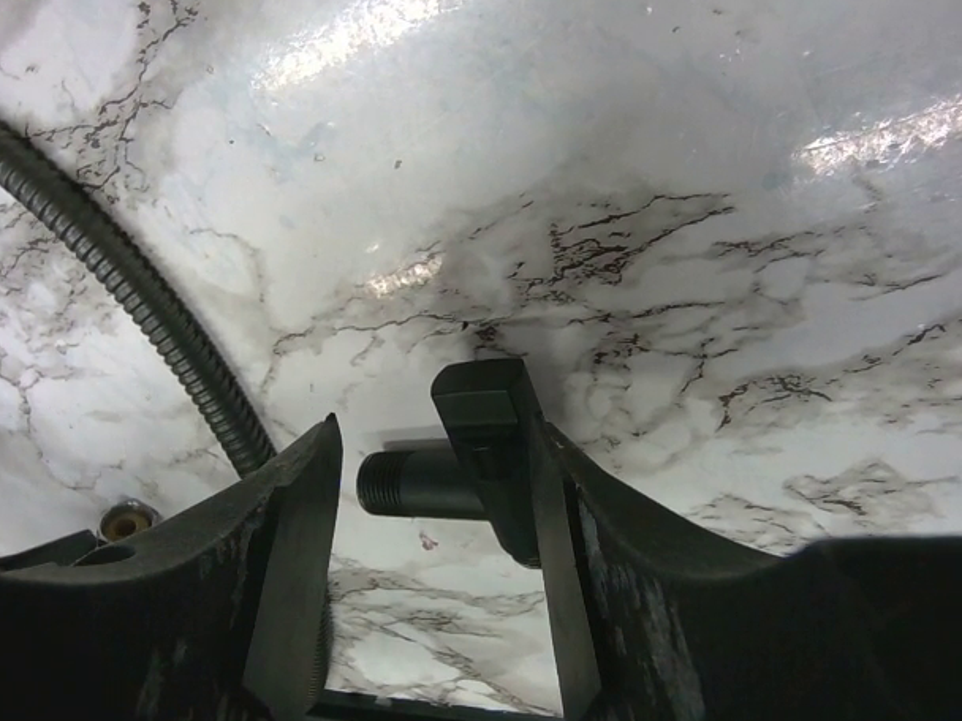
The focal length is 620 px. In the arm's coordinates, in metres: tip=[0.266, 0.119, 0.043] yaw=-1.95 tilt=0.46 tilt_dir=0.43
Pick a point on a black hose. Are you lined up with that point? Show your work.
Black hose: pixel (10, 162)
Where the gripper would land: (450, 412)
Gap right in the image ≈ -0.134 m
Gap up in the image ≈ 0.051 m
Image right, in the arm's axes = (cos(yaw), sin(yaw)) = (cos(-1.95), sin(-1.95)) = (-0.370, -0.929)
Image up, in the arm's axes = (-sin(yaw), cos(yaw)) = (0.929, -0.370)
Move = gap right · image right + gap up · image up = -0.134 · (-0.370, -0.929) + 0.051 · (0.929, -0.370) = (0.097, 0.106) m
Target = tip + move = (0.266, 0.119) + (0.097, 0.106) = (0.363, 0.225) m
Distance to move = √(0.097² + 0.106²) = 0.144 m
Lined up (within 0.02 m)? 0.144 ≥ 0.02, so no
